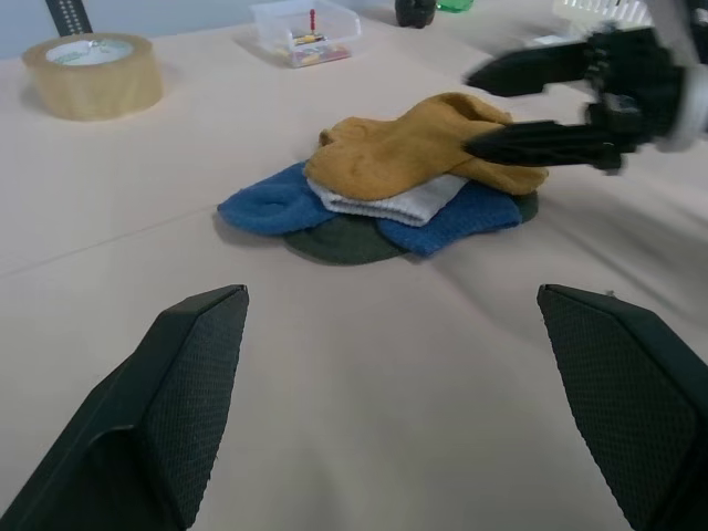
If I'm looking through this camera, how far away is point <212, 334>? (Unit: inches) No need to be exact.
3
Is it point <590, 356> or point <670, 263> that's closer to the camera?
point <590, 356>
Which sits further from the lens, point <116, 56> or point <554, 206>?
point <116, 56>
Report the depth value at point <636, 299>. (Unit: inches) No need to be exact.
10
Measure the straight-line distance from point <636, 299> to point <590, 356>. (Unit: inches) No need to be exact.
8
